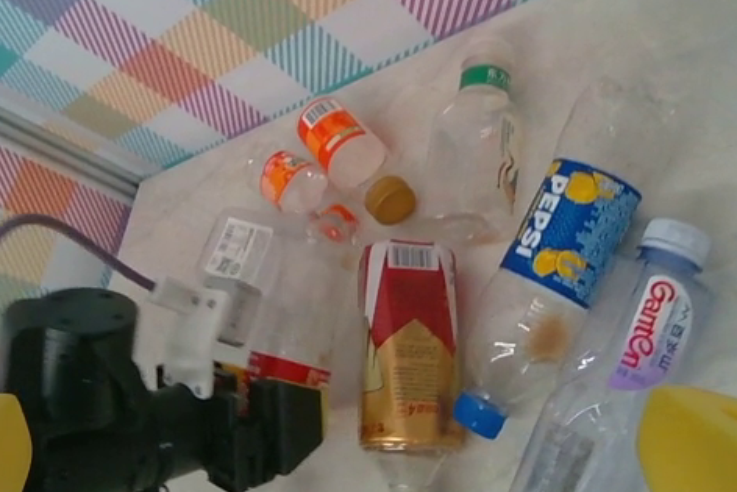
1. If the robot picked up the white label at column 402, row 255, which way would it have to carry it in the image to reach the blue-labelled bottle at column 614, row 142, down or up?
up
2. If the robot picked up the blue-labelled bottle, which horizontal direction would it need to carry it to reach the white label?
left
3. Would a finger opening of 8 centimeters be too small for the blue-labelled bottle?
no
